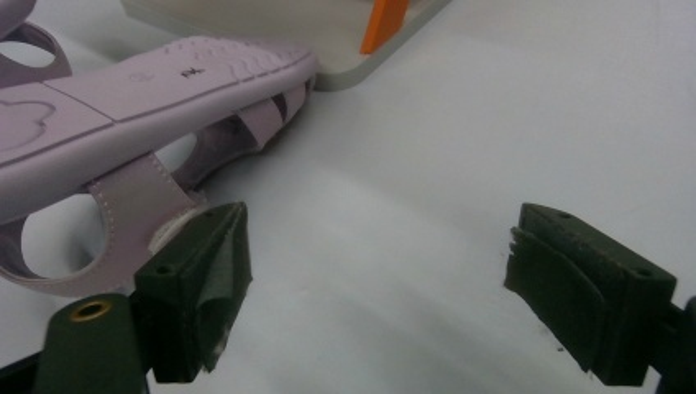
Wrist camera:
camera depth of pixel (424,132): 7.5 in
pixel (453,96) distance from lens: 8.2 in
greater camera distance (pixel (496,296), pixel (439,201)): pixel (439,201)
